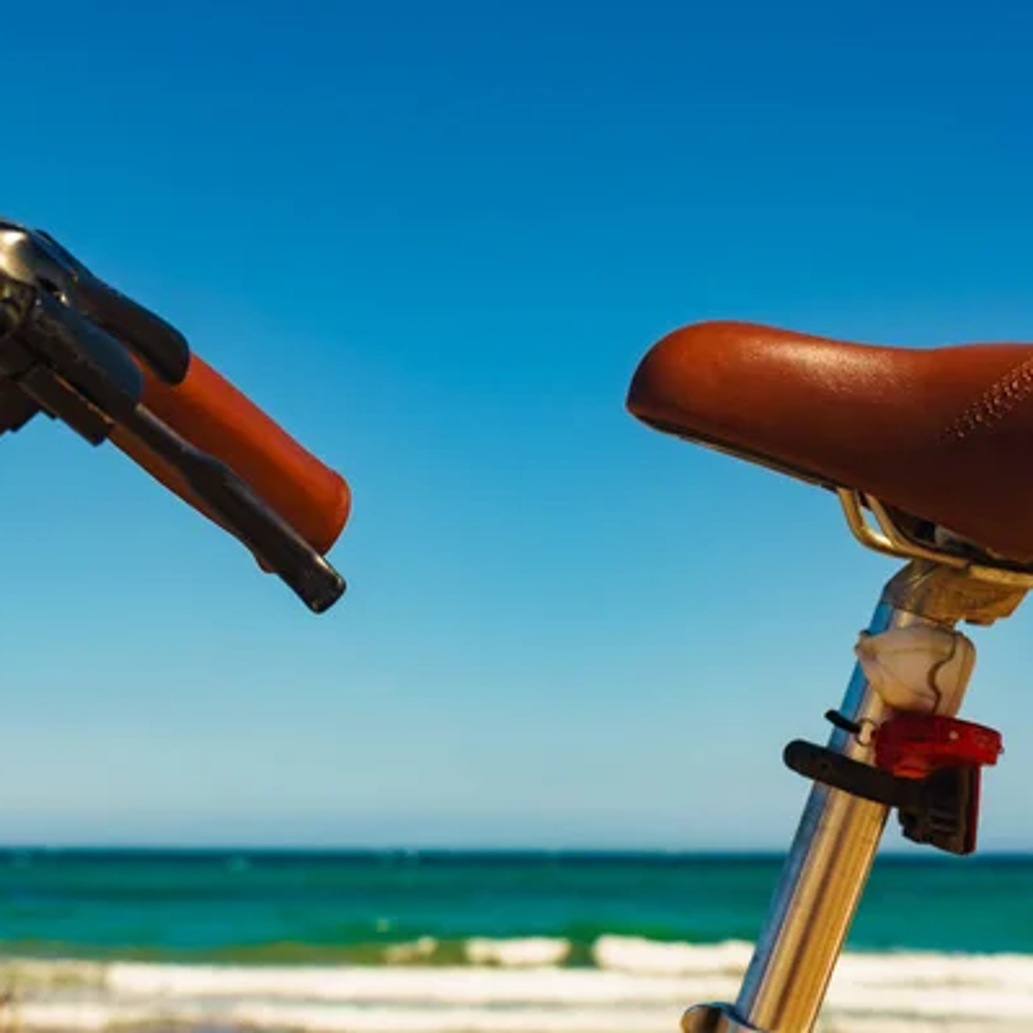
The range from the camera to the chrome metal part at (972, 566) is 106.5 cm.
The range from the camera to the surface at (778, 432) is 104.1 cm.
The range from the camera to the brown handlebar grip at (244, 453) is 93.4 cm.
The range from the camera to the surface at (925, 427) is 103.2 cm.
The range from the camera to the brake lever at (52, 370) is 79.1 cm.
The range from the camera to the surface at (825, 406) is 104.2 cm.
